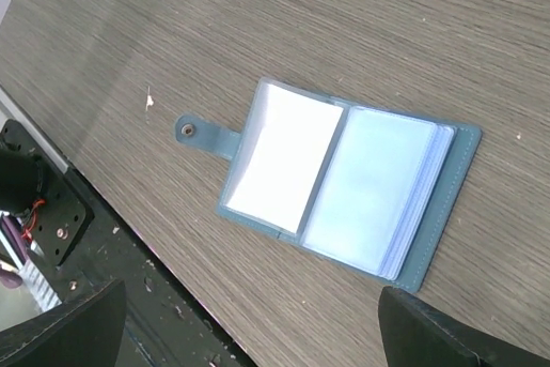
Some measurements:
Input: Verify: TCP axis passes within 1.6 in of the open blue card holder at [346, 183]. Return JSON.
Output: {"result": false}
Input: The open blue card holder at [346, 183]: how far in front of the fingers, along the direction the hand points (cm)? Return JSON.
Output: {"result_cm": 13.3}
